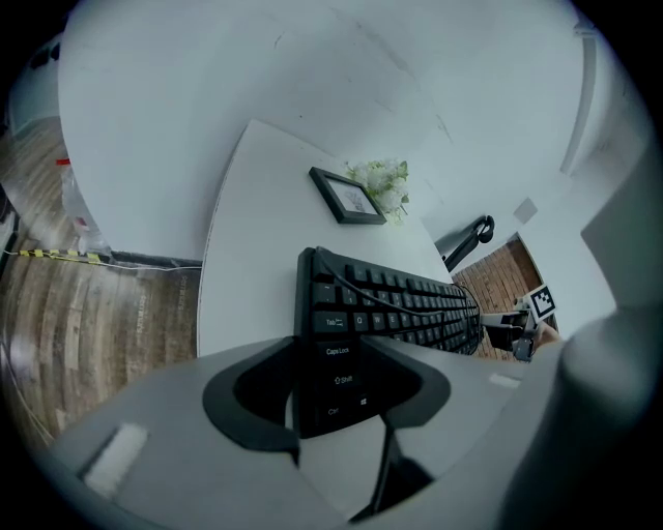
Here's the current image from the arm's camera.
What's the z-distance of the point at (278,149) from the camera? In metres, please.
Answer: 0.237
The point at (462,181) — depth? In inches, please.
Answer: 20.8
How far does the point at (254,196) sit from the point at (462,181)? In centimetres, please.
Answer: 82.2
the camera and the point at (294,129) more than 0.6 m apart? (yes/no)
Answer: No.
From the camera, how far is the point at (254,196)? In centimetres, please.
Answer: 15.9
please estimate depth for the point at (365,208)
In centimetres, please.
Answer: 28.6
